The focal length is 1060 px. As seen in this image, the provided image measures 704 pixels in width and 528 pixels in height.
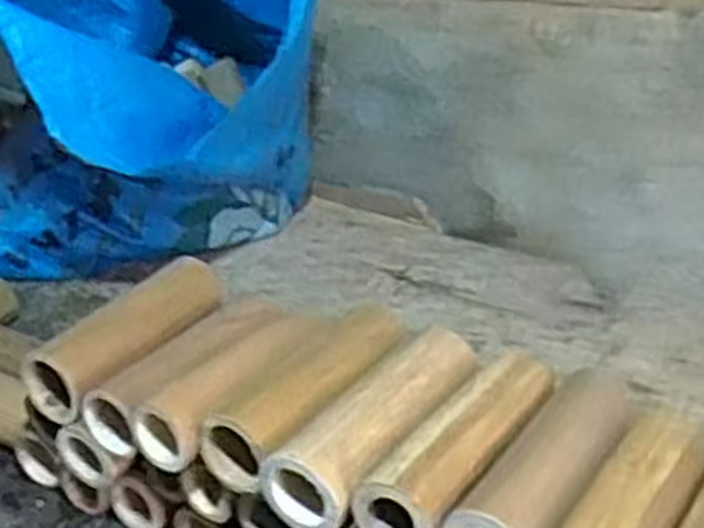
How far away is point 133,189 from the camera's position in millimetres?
1150

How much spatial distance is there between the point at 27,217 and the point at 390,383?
23.52 inches

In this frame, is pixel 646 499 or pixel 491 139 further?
pixel 491 139

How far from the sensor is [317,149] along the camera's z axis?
1.347m

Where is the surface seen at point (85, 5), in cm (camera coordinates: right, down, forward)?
(-27.2, -26.3, 106.7)

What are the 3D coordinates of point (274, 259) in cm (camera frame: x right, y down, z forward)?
(-9.2, -0.6, 123.2)

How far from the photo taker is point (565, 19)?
1.131 metres

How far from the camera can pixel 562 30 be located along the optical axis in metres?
1.135

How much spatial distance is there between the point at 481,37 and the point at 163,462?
2.218ft

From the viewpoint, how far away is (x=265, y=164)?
109.7 centimetres

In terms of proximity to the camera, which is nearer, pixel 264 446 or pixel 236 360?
pixel 264 446

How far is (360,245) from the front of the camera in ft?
4.092

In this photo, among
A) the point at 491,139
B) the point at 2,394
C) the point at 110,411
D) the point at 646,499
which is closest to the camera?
the point at 646,499

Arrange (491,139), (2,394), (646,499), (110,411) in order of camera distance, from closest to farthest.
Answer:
(646,499) → (110,411) → (2,394) → (491,139)

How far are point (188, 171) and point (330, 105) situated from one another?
40.3cm

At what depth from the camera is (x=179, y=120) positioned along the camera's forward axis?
40.07 inches

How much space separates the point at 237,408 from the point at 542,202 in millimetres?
627

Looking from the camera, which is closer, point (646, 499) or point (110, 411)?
point (646, 499)

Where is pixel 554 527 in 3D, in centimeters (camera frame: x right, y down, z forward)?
(11.2, 14.7, 59.7)

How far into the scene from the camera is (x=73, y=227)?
44.95 inches

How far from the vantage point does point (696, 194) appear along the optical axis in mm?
1135

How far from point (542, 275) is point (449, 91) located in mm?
237

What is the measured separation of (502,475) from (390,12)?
75.6 cm
